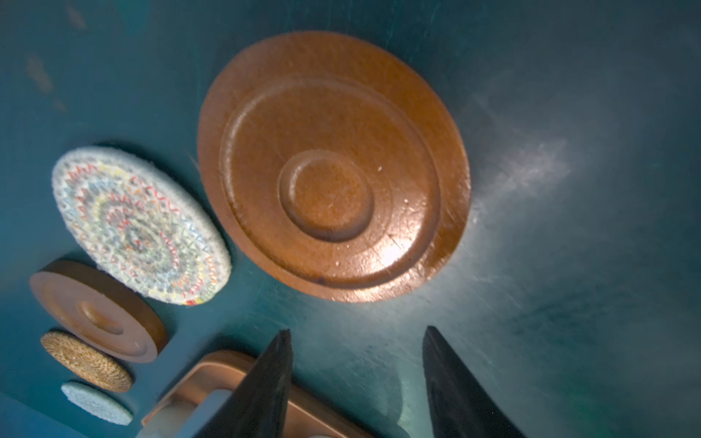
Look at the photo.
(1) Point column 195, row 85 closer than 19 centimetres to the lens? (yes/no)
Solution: Yes.
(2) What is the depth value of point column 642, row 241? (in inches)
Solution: Maybe 3.6 inches.
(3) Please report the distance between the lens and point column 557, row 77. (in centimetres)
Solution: Somewhere near 7.3 centimetres.
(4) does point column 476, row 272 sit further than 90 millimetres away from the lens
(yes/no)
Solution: Yes.
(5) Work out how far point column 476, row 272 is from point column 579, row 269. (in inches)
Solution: That's roughly 1.5 inches.
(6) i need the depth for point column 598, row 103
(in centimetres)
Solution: 7.4 centimetres, roughly.
